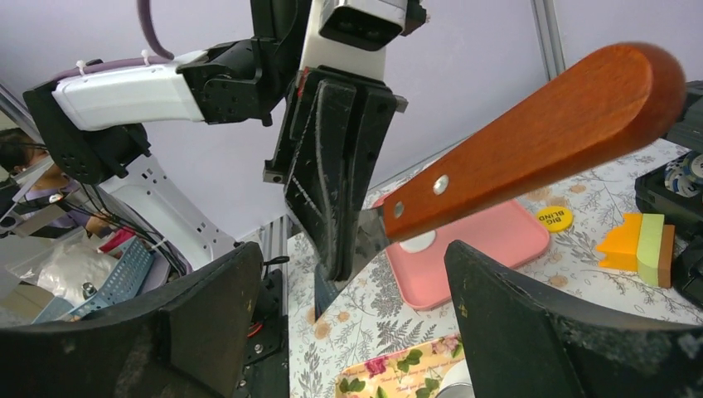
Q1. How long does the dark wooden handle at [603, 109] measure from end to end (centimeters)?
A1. 11.0cm

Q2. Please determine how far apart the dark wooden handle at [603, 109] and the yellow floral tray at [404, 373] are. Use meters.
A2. 0.426m

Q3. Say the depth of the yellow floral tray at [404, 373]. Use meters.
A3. 0.437m

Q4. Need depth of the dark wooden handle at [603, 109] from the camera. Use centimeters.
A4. 7.8cm

